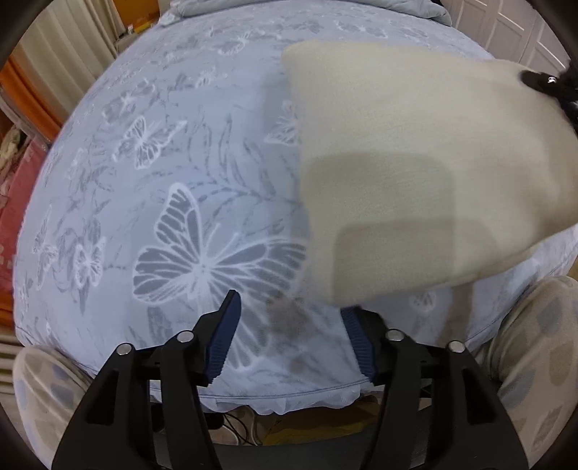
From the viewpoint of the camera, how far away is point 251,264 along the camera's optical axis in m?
0.161

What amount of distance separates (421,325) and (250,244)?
147 millimetres

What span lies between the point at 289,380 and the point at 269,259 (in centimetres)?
9.2

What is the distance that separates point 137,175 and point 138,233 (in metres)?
0.074

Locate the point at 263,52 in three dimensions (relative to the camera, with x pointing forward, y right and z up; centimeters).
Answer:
(28.3, -4.1, 31.0)

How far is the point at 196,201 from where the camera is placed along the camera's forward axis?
0.183 m

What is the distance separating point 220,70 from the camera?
0.877 feet

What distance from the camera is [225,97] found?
0.235m

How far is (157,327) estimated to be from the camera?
14.7 cm

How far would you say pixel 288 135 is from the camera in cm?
20.4

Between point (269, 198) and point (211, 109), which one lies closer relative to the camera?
point (269, 198)

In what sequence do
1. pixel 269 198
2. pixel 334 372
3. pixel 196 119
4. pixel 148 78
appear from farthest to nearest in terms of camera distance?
pixel 148 78 → pixel 196 119 → pixel 269 198 → pixel 334 372

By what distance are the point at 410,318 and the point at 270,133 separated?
20.8 centimetres

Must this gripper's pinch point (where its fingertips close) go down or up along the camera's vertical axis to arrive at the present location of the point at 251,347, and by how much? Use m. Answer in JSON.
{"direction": "down", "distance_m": 0.044}

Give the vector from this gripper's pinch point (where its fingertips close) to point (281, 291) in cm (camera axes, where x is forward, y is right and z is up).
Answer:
(2.3, -0.5, -0.5)

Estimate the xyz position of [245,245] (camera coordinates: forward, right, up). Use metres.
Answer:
(0.166, -0.032, -0.008)

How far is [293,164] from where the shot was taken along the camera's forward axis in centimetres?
19.1

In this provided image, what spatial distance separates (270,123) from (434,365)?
0.236 metres

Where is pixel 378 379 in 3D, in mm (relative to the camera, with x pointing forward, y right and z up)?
(63, 32, -51)

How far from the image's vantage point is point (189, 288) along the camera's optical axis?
0.514 ft

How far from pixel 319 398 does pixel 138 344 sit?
0.515ft

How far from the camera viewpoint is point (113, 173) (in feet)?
0.680

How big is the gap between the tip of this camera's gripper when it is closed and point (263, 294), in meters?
0.029

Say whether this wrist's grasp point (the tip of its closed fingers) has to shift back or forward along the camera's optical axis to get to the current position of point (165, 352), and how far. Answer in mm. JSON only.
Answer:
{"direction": "back", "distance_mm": 67}

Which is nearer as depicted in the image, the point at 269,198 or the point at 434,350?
the point at 434,350

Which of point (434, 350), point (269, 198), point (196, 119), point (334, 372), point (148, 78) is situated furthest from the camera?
point (148, 78)

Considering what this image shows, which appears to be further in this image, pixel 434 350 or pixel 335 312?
pixel 335 312
